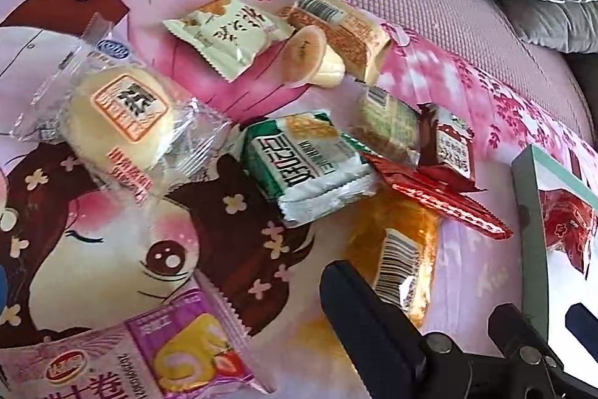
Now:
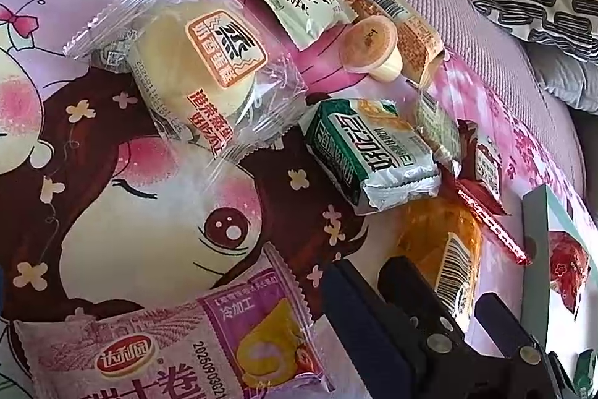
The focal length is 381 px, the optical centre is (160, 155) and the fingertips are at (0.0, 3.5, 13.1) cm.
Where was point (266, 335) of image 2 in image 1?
[181, 346]
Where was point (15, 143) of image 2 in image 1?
out of view
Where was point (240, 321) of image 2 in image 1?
[157, 336]
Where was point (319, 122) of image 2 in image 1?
[247, 147]
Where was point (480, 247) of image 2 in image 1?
[435, 235]
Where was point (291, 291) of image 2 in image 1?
[219, 306]
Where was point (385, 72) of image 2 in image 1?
[326, 79]
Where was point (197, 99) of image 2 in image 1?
[115, 156]
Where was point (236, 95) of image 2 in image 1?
[147, 146]
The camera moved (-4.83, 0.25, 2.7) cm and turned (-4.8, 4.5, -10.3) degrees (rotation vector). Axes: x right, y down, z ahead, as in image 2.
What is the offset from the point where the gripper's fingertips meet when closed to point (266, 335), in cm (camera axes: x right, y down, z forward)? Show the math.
In image 1: (181, 346)
Lens distortion: too large to triangulate
Depth ≈ 10.9 cm
Right of the camera ≈ 3.4 cm
Down from the camera ≈ 5.8 cm
From the fingertips = (right, down, depth) − fingertips = (3.4, 5.8, 10.9) − (0.0, 3.5, 13.1) = (3.4, 2.3, -2.2) cm
Would the fingertips close on that exact spot? maybe
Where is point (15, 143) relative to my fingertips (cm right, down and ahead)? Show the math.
In image 1: out of view, so can't triangulate
Depth ≈ 15.4 cm
Right of the camera ≈ -6.2 cm
Down from the camera ≈ -0.5 cm
From the fingertips = (right, down, depth) − fingertips = (-6.2, -0.5, 15.4) − (0.0, 3.5, 13.1) = (-6.2, -4.0, 2.3) cm
Would the fingertips close on that exact spot? no
